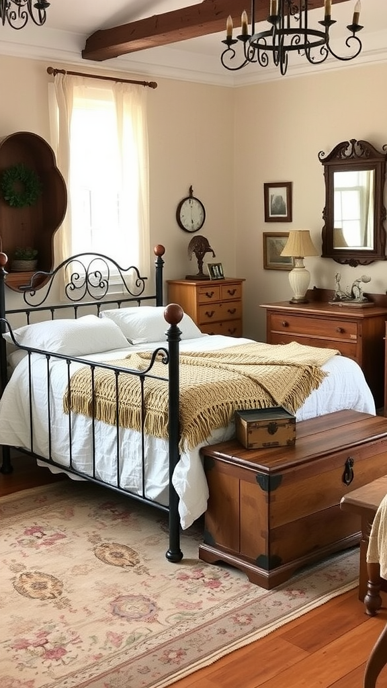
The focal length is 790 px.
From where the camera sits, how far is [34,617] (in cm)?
298

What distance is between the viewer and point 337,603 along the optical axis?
121 inches

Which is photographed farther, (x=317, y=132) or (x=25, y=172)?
(x=317, y=132)

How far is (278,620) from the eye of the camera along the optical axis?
295 centimetres

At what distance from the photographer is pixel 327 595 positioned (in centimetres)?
314

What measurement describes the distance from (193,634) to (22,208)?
126 inches

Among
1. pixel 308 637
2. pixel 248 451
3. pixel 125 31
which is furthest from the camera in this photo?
pixel 125 31

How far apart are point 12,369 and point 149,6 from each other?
231 cm

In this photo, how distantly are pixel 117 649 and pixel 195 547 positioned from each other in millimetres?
901

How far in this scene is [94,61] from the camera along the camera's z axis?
17.7 feet

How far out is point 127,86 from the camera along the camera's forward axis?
5.58m

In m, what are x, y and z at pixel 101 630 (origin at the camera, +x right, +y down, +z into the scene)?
(-0.34, 1.05, 2.88)

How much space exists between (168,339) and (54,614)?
46.3 inches

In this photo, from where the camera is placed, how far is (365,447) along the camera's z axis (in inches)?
141

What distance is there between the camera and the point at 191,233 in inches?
246

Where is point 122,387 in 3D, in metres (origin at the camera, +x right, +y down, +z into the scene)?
(-0.34, 0.21, 3.75)

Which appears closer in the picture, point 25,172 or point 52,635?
point 52,635

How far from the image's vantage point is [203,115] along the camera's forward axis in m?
6.24

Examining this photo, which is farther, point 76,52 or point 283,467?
point 76,52

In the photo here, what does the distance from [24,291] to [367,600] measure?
2982 mm

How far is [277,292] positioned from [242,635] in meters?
3.89

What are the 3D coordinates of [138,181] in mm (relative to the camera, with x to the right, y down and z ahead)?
(-404, -1187, 5727)

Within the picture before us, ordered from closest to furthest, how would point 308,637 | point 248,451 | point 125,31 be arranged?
point 308,637, point 248,451, point 125,31
